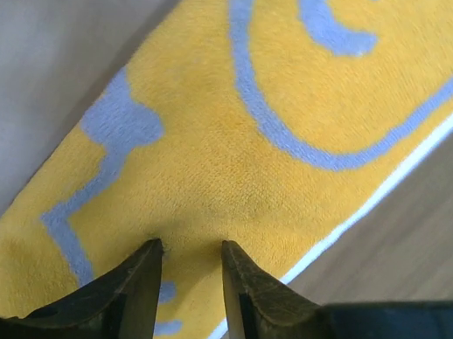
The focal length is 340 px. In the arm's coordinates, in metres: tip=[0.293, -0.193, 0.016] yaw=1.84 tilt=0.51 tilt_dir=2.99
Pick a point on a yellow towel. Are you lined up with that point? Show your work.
Yellow towel: at (264, 111)
Where the gripper would land: (188, 240)
Gap right in the picture ≈ 0.032 m
Gap up in the picture ≈ 0.056 m
Picture right, in the arm's axes = (cos(yaw), sin(yaw)) = (cos(1.84), sin(1.84)) = (-0.266, 0.964)
Picture up, in the arm's axes = (-sin(yaw), cos(yaw)) = (-0.964, -0.266)
Move = gap right × picture right + gap up × picture up = 0.032 × (-0.266, 0.964) + 0.056 × (-0.964, -0.266) = (-0.062, 0.016) m
Goal = tip + move = (0.293, -0.193) + (-0.062, 0.016) = (0.231, -0.177) m
Distance to move = √((-0.062)² + 0.016²) = 0.064 m
Lined up (within 0.02 m)? 0.064 ≥ 0.02, so no
